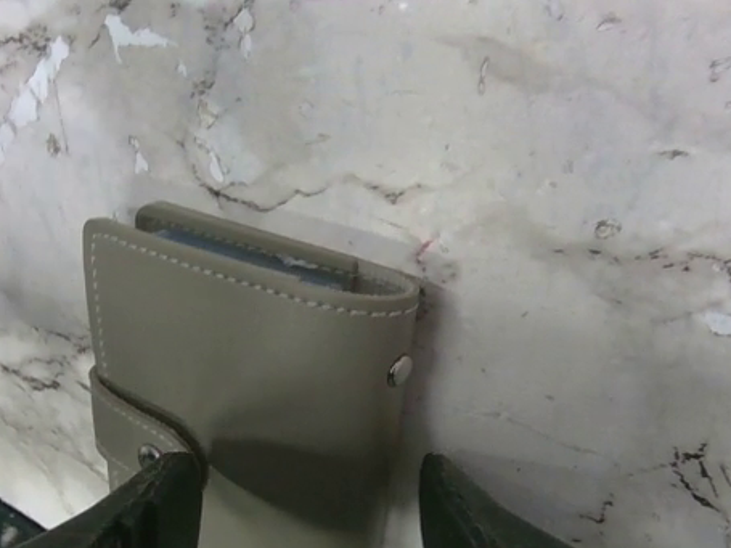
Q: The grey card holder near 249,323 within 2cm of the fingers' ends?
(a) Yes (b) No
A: (b) No
